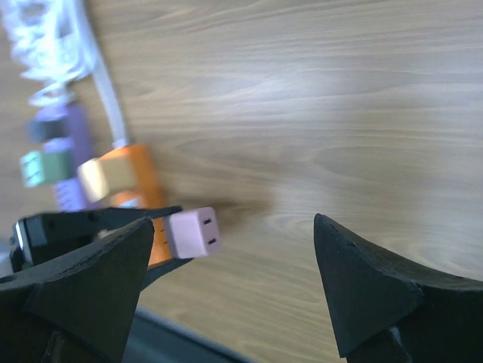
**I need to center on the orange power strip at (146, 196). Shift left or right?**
left

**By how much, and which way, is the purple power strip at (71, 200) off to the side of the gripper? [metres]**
left by 0.240 metres

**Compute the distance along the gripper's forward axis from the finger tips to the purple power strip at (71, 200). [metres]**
0.175 metres

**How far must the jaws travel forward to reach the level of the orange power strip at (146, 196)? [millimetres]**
138 millimetres

